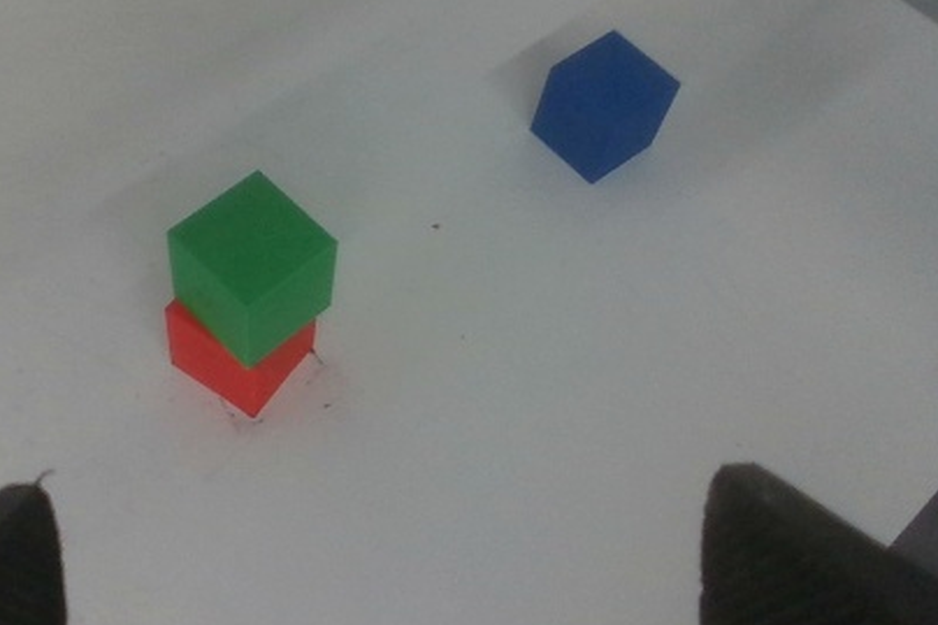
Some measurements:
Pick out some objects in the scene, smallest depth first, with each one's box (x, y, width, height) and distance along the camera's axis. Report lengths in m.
1. green cube: [167, 172, 170, 195], 0.419 m
2. red cube: [165, 300, 151, 118], 0.473 m
3. blue cube: [532, 33, 148, 151], 0.538 m

